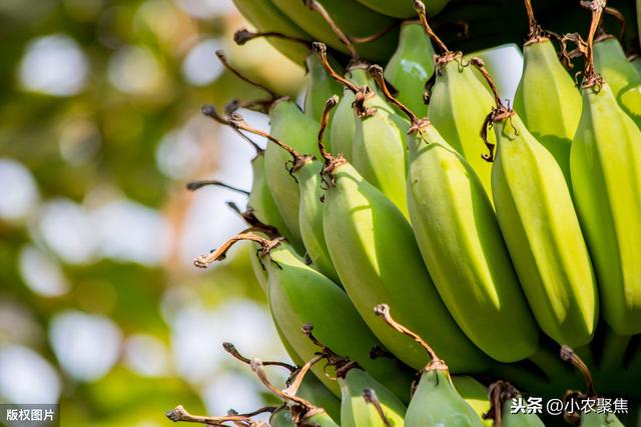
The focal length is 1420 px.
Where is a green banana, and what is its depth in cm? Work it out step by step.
Pixel: (465, 244)
Edge pixels: (375, 66), (515, 360)
Span in pixels = √((515 - 375)² + (360 - 66)²) = 326 px
True span ≈ 15.0 cm
Depth = focal length · true span / span in pixels = 1420 · 15.0 / 326 = 65.3 cm
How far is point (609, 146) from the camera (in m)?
0.651
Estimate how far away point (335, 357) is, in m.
0.682
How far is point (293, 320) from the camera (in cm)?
70.9
